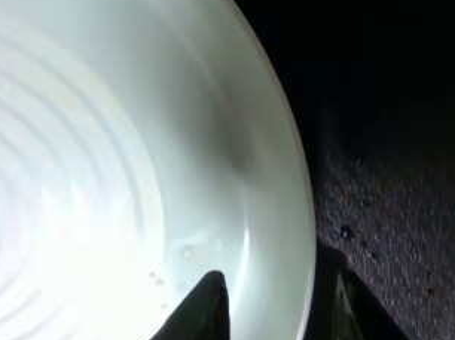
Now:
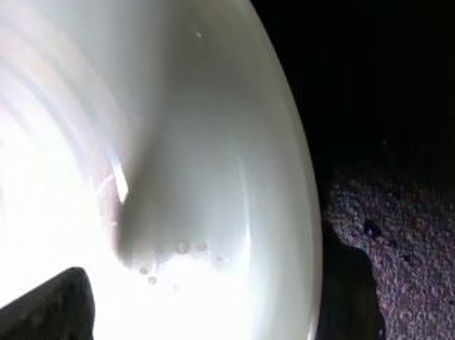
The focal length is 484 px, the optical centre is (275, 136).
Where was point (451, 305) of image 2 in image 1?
[407, 293]
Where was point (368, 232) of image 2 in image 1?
[343, 235]
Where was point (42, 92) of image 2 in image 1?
[69, 123]
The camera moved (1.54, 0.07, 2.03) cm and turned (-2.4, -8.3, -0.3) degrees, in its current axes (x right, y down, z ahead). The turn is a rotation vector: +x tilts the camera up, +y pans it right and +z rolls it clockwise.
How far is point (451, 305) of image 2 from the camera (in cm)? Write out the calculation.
Match in image 1: (407, 293)
Lens distortion: small
Corrected for the turn = (407, 293) rotated by (2.4, 8.3, 0.3) degrees = (483, 279)
Shift in x = 483 - 451 = 32 px
Pixels from centre = 483 - 275 = 208 px
Depth = (focal length * move right - pixels from centre * move ahead) / shift = (484 * 1.54 - 208 * 2.03) / 32 = (745.36 - 422.24) / 32 = 323.12 / 32 = 10.1 cm
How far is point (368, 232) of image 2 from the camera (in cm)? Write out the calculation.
Match in image 1: (343, 235)
Lens distortion: small
Corrected for the turn = (343, 235) rotated by (2.4, 8.3, 0.3) degrees = (415, 217)
Shift in x = 415 - 368 = 47 px
Pixels from centre = 415 - 275 = 140 px
Depth = (focal length * move right - pixels from centre * move ahead) / shift = (484 * 1.54 - 140 * 2.03) / 47 = (745.36 - 284.2) / 47 = 461.16 / 47 = 9.8 cm
